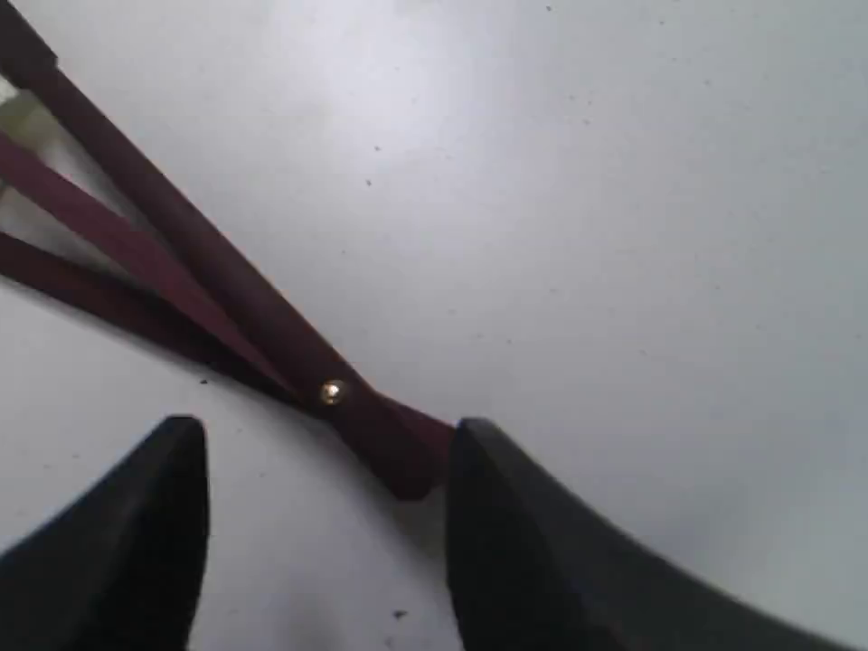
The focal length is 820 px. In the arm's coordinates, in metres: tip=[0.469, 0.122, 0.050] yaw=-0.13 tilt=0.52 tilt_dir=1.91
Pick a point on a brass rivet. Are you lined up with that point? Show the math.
Brass rivet: pixel (331, 391)
Going straight down, the gripper lands at: (394, 447)
Offset right in the picture ≈ -0.014 m
Offset up in the picture ≈ 0.012 m
Picture right, in the arm's axes = (cos(yaw), sin(yaw)) = (cos(-0.13), sin(-0.13)) = (0.992, -0.130)
Picture up, in the arm's axes = (-sin(yaw), cos(yaw)) = (0.130, 0.992)
Move = offset right × picture right + offset up × picture up = -0.014 × (0.992, -0.130) + 0.012 × (0.130, 0.992) = (-0.012, 0.014) m
Target = tip + move = (0.469, 0.122) + (-0.012, 0.014) = (0.457, 0.136) m
Distance to move = √((-0.012)² + 0.014²) = 0.018 m
Lined up (within 0.02 m)? 0.018 < 0.02, so yes
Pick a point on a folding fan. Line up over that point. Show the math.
Folding fan: pixel (146, 253)
Going straight down, the gripper lands at: (394, 447)
Offset right in the picture ≈ -0.059 m
Offset up in the picture ≈ 0.044 m
Picture right, in the arm's axes = (cos(yaw), sin(yaw)) = (cos(-0.13), sin(-0.13)) = (0.992, -0.130)
Picture up, in the arm's axes = (-sin(yaw), cos(yaw)) = (0.130, 0.992)
Move = offset right × picture right + offset up × picture up = -0.059 × (0.992, -0.130) + 0.044 × (0.130, 0.992) = (-0.053, 0.051) m
Target = tip + move = (0.469, 0.122) + (-0.053, 0.051) = (0.416, 0.173) m
Distance to move = √((-0.053)² + 0.051²) = 0.074 m
Lined up before moving (within 0.02 m)? 0.074 ≥ 0.02, so no
